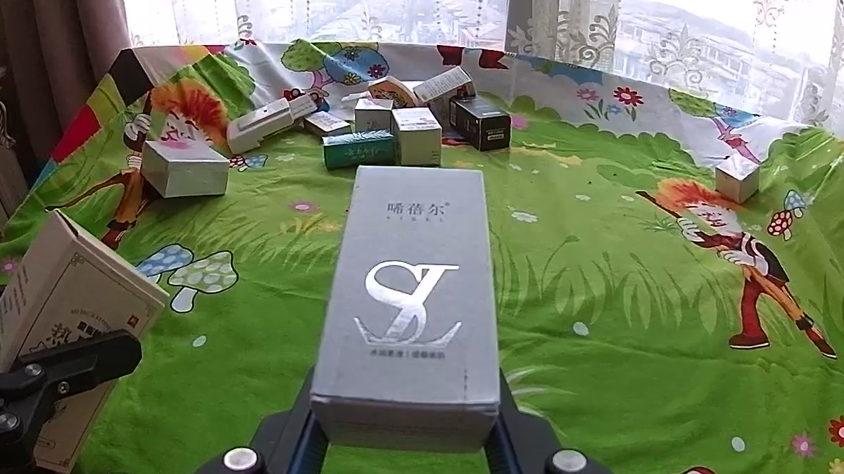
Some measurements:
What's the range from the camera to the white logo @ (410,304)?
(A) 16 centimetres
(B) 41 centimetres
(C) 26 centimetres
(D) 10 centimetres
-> D
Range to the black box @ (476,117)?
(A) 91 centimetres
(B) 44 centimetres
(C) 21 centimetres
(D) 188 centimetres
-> B
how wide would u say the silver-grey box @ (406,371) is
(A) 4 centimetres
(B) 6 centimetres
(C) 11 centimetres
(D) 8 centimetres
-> A
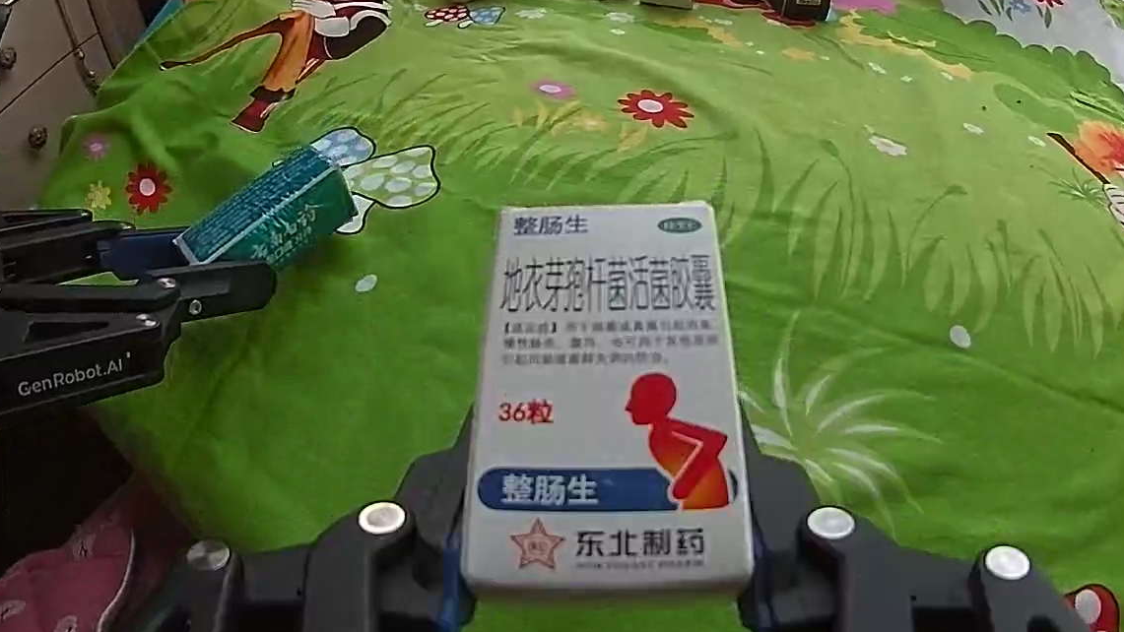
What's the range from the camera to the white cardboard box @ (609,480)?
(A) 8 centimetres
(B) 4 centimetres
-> A
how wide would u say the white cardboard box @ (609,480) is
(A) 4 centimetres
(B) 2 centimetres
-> A
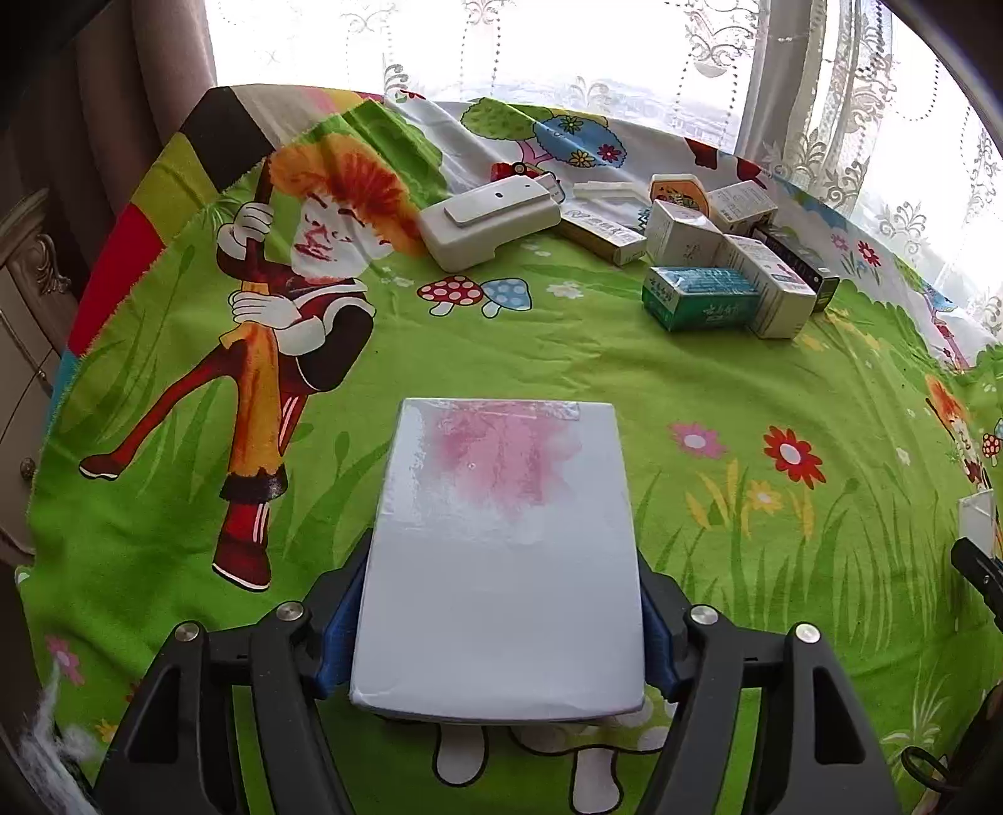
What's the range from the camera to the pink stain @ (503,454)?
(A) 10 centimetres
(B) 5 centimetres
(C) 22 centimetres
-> A
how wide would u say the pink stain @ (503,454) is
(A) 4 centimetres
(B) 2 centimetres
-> A
